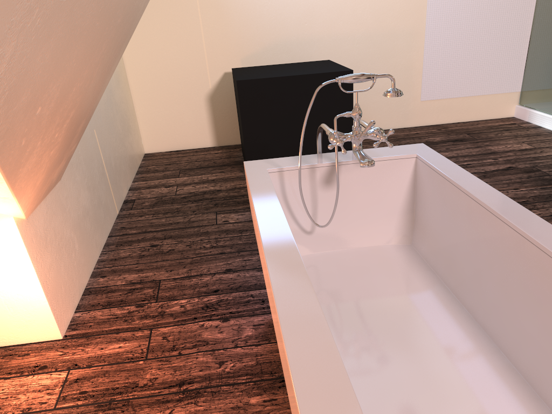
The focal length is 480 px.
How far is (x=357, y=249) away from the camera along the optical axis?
6.67ft

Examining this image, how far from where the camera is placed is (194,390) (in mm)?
1779

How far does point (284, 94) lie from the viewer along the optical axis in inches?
141

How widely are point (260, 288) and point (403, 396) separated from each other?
1158mm

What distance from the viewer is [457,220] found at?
167cm

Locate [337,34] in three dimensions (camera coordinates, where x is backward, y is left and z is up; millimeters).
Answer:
(-4504, -582, 1804)

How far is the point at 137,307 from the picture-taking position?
90.1 inches

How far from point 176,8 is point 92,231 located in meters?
2.48

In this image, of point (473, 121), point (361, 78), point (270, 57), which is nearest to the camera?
point (361, 78)

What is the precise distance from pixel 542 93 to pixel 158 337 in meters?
4.38

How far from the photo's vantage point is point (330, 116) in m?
3.70

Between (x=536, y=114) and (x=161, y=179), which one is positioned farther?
(x=536, y=114)

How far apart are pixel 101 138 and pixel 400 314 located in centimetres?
243

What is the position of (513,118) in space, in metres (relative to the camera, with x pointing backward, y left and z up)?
(-5.02, -2.50, 1.13)

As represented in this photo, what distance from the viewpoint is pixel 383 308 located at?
1.65 m

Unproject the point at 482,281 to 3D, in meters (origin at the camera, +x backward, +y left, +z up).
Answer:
(-1.53, -0.66, -0.18)

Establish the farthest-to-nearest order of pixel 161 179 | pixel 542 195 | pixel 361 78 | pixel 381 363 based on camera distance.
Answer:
pixel 161 179 > pixel 542 195 > pixel 361 78 > pixel 381 363

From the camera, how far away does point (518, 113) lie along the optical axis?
500 centimetres

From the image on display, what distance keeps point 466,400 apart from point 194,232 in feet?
6.73

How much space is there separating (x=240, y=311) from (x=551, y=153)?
3106 millimetres

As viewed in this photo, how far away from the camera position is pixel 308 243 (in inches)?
79.6

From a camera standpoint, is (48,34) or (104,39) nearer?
(48,34)

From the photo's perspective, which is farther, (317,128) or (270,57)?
(270,57)
